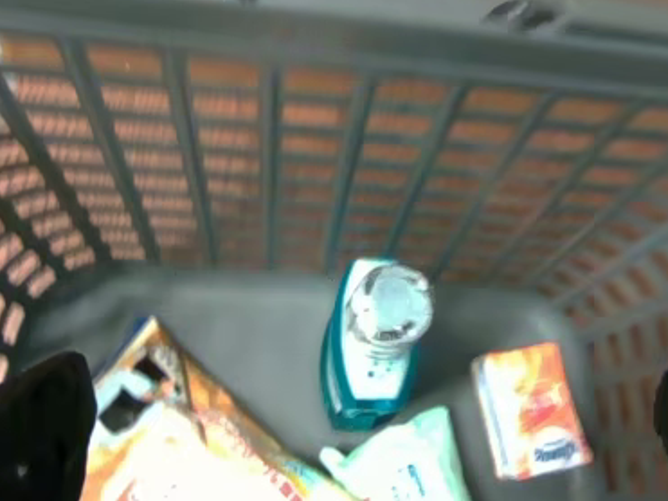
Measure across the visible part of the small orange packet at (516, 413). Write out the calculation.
Physical span ≈ 5.6 cm
Endpoints: (485, 421), (571, 401)
Apparent span = √((571 - 485)² + (421 - 401)²) = 88 px
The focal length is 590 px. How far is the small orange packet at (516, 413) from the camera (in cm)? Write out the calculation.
Depth = focal length × physical span / apparent span = 590 × 5.6 / 88 = 37.5 cm
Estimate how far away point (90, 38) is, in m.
0.207
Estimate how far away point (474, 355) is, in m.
0.394
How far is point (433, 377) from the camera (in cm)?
38.5
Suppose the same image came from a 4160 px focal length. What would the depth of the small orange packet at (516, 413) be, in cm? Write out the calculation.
Depth = focal length × physical span / apparent span = 4160 × 5.6 / 88 = 264.7 cm
